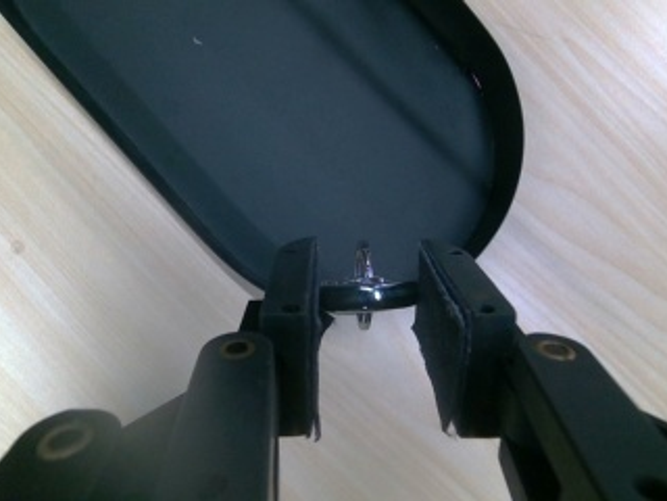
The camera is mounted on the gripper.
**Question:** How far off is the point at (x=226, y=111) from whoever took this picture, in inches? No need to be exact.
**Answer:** Depth: 9 in.

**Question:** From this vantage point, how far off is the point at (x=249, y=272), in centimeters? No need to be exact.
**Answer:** Roughly 22 cm.

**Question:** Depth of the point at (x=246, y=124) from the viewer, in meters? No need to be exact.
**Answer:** Maybe 0.22 m.

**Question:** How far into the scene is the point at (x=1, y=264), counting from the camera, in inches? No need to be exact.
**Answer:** Approximately 8 in.

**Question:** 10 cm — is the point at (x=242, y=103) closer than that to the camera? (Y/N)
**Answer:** N

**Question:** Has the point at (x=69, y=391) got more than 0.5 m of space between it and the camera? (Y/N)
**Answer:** N

